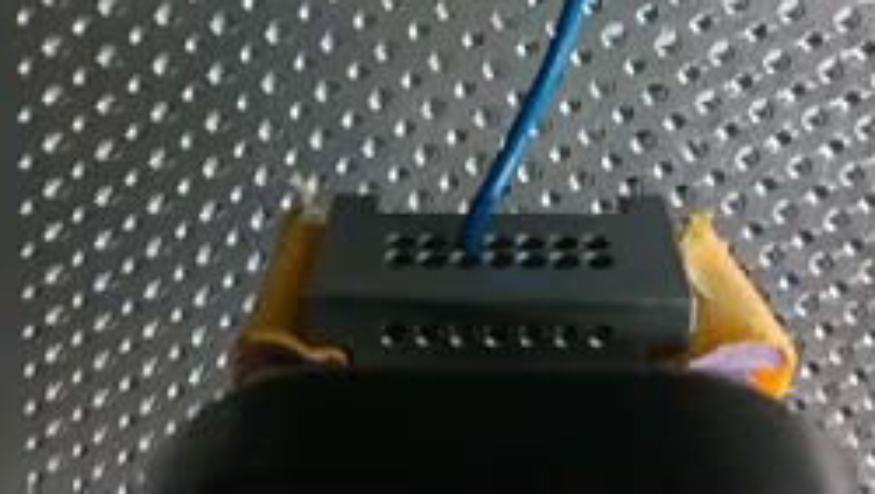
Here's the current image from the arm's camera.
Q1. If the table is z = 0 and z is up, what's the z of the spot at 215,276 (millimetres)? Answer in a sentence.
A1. Its height is 0 mm.

